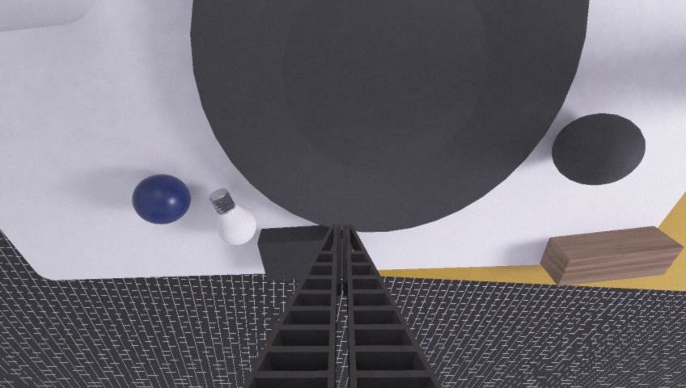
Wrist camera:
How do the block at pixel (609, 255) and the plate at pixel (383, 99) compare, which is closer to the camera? The plate.
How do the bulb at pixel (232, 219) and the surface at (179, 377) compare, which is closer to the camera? The bulb at pixel (232, 219).
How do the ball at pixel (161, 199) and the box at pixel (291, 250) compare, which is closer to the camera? The ball.
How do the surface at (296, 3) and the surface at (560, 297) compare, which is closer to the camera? The surface at (296, 3).
